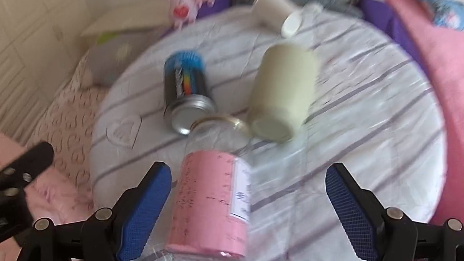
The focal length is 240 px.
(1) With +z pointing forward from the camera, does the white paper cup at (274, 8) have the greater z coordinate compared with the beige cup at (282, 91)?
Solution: Yes
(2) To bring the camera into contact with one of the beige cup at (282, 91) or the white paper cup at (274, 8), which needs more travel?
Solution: The white paper cup
